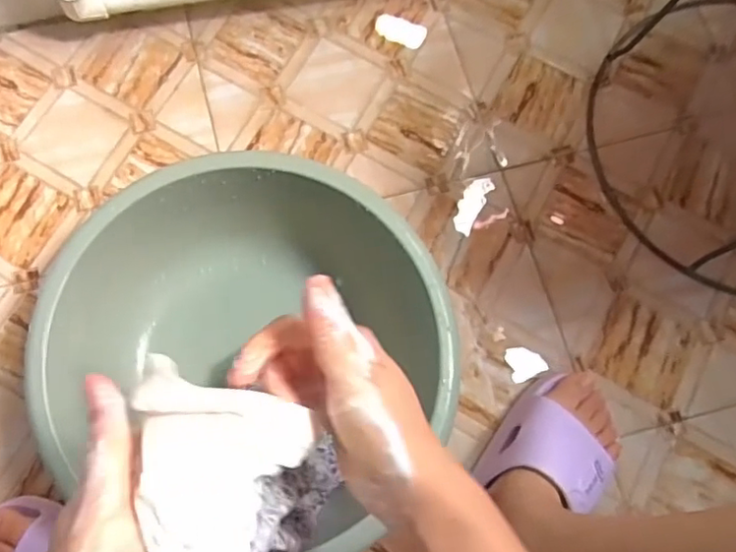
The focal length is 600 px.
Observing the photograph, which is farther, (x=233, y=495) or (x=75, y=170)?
(x=75, y=170)

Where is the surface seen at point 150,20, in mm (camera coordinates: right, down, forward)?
(-249, -293, 657)

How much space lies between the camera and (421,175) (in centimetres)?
66.5

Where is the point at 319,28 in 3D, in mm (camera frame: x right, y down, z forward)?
(-58, -288, 690)

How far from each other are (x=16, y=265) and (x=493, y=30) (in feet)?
1.95

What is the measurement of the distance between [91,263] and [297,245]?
8.11 inches

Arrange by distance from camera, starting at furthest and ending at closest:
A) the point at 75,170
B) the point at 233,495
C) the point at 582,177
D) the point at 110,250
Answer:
the point at 582,177 > the point at 75,170 > the point at 110,250 > the point at 233,495

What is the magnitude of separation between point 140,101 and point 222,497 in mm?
505

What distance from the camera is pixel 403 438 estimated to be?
0.945 feet

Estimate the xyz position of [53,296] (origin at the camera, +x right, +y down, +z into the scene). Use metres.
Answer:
(-0.254, 0.017, 0.460)

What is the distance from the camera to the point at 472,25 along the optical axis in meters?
0.71

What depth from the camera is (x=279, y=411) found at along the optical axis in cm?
29.5

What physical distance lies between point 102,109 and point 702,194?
66.0cm

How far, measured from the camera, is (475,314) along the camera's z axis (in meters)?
0.64

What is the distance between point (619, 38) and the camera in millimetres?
728

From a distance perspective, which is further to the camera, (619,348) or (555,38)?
(555,38)

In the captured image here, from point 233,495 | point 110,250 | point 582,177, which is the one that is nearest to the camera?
point 233,495

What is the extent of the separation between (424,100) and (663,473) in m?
0.45

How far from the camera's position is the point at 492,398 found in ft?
2.04

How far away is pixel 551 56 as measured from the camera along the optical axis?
0.72 metres

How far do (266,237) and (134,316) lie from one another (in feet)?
0.50

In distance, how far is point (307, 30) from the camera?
68.8cm
